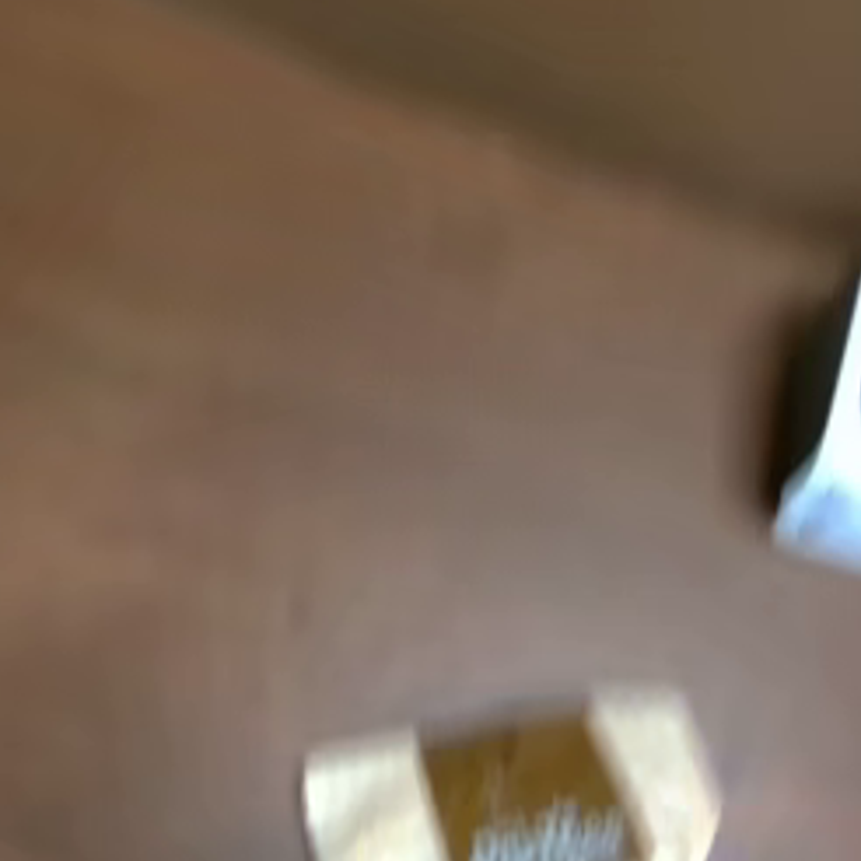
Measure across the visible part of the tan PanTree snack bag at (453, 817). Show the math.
Real size ≈ 15.7 cm
Edge pixels: (306, 817), (719, 817)
Size in the image = 719 - 306 = 413 px
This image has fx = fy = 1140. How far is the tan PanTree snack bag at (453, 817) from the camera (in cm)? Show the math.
Depth = focal length * real size / size in the image = 1140 * 15.7 / 413 = 43.3 cm
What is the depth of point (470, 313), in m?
0.521
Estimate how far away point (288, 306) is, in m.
0.513
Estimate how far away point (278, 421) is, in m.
0.488
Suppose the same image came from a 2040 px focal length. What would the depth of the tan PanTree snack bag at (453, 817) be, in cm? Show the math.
Depth = focal length * real size / size in the image = 2040 * 15.7 / 413 = 77.5 cm
